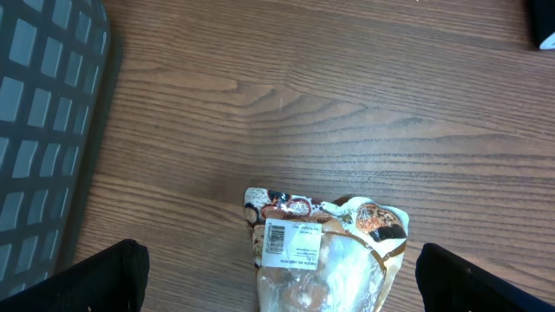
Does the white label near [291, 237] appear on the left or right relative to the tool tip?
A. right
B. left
A.
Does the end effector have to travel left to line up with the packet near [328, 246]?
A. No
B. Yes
A.
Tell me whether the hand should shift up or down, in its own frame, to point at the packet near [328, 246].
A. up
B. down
B.
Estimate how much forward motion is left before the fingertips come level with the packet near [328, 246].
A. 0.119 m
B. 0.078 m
A.
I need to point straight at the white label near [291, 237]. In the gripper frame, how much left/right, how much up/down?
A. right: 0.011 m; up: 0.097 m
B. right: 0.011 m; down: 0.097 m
B.
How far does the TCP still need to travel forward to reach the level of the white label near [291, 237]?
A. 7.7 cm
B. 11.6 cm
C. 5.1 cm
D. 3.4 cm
B.
